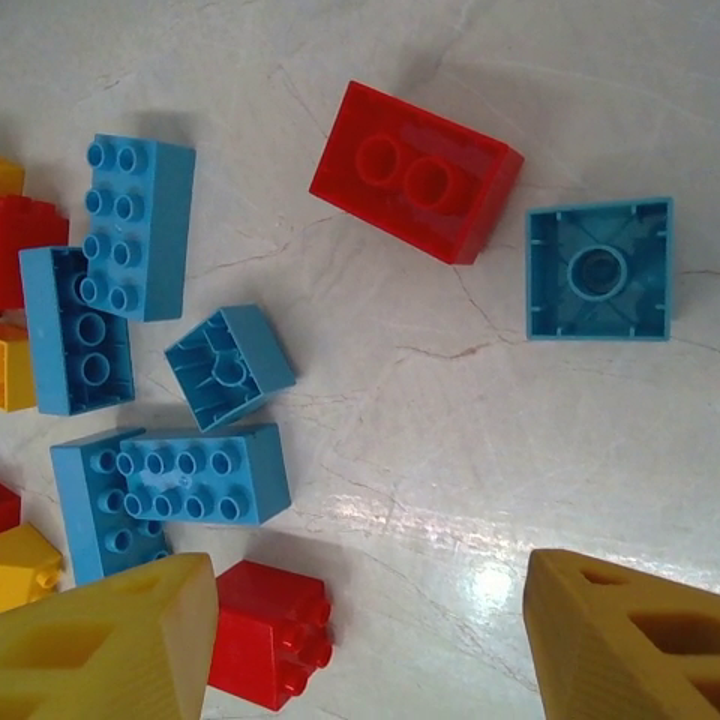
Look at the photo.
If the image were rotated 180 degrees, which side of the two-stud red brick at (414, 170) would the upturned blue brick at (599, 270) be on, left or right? left
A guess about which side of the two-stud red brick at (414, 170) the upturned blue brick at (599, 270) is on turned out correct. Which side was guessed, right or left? right
